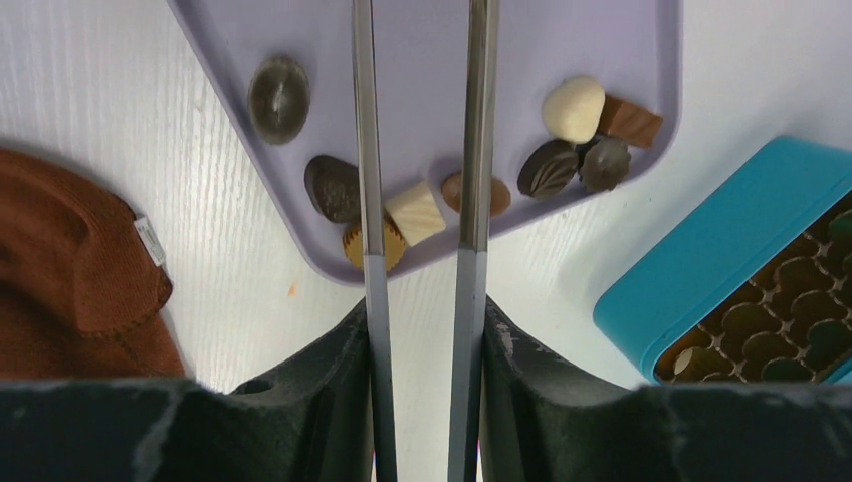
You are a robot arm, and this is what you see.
Tell me if the tool tip is pointed at the lilac tray at (605, 39) with no more than 40 millimetres of miss. Yes or no?
=> no
You're trying to reach the reddish-brown cloth at (83, 285). Move left or right?
=> left
Along the gripper's forward direction, how far do the fingertips have left to the teal box at (791, 181) in millimeters? Leave out the unit.
=> 112
L/R offset to the teal box at (791, 181) from the tips in millimeters? Leave out the unit. Use signs: + is left.
=> -220
how far do I still have to push forward to be even with the lilac tray at (605, 39)
[millimeters] Leave out the unit.
=> 140
how much further forward from the jaw tips to the reddish-brown cloth at (83, 285)
[millimeters] Leave out the unit.
=> 26
